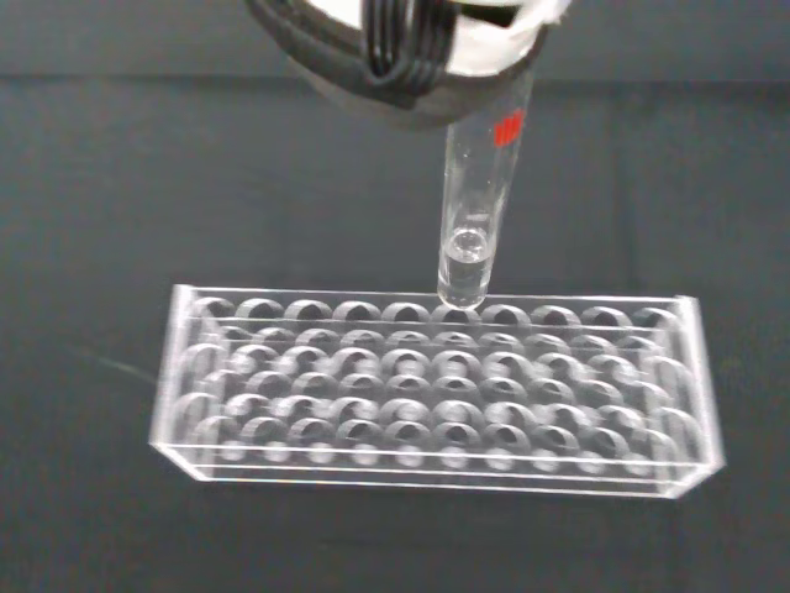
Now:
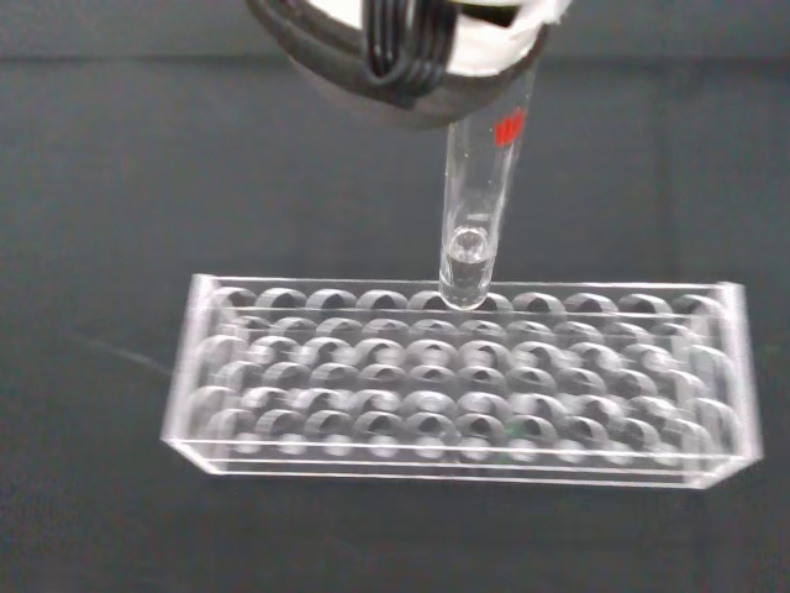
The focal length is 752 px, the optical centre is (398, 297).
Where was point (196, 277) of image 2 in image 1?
[177, 287]
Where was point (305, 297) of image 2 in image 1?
[283, 307]
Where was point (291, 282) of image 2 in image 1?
[269, 293]
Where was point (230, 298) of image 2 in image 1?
[210, 308]
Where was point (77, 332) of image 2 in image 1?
[62, 342]
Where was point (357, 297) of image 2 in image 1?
[332, 308]
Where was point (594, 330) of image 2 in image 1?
[562, 342]
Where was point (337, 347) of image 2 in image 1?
[317, 357]
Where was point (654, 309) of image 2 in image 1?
[617, 322]
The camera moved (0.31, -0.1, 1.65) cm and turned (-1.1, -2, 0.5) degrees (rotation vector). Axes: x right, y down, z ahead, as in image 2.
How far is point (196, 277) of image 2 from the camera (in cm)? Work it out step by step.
Match in image 1: (177, 287)
Lens distortion: small
Corrected for the turn = (177, 287) rotated by (1.1, 2, -0.5) degrees = (205, 275)
Disparity in x = 205 − 196 = 9 px, too small to triangulate
Depth by eye ≈ 43.9 cm
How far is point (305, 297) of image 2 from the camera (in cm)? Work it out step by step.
Match in image 1: (283, 307)
Lens distortion: small
Corrected for the turn = (283, 307) rotated by (1.1, 2, -0.5) degrees = (310, 293)
Disparity in x = 310 − 305 = 5 px, too small to triangulate
Depth by eye ≈ 42.7 cm
